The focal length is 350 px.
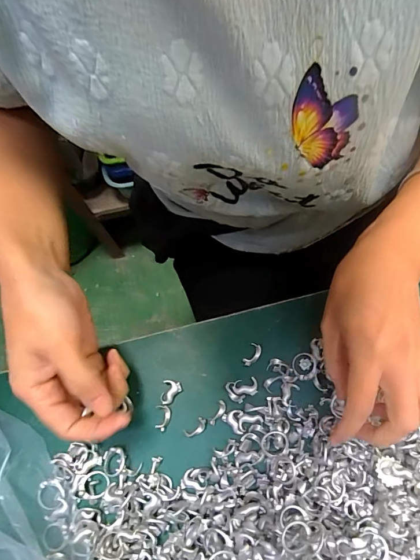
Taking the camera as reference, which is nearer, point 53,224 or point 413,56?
point 413,56

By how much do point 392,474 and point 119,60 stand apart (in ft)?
0.954

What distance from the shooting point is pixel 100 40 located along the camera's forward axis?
0.206 m

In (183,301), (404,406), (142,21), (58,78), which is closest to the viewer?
(404,406)

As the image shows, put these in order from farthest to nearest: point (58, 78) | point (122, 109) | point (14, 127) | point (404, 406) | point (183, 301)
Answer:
point (183, 301)
point (14, 127)
point (58, 78)
point (122, 109)
point (404, 406)

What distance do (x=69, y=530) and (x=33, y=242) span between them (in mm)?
210

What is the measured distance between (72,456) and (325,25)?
312 mm

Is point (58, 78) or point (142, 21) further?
point (58, 78)

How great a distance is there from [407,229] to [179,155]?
154 millimetres

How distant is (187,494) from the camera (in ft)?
0.777

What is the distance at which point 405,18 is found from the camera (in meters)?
0.181

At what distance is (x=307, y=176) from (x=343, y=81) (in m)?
0.056

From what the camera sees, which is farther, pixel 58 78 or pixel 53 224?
pixel 53 224

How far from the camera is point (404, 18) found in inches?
7.11

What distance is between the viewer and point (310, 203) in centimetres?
29.1

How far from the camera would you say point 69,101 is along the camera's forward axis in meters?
0.251

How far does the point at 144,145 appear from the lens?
240mm

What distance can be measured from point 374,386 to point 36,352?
203 millimetres

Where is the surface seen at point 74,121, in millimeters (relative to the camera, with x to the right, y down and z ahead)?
(-81, -92, 260)

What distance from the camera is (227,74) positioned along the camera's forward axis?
20.6 cm

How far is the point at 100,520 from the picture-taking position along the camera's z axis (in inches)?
9.34

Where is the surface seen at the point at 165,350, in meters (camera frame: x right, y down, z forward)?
(-0.035, 0.064, 0.295)

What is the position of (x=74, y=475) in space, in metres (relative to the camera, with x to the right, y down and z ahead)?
(-0.102, 0.152, 0.253)
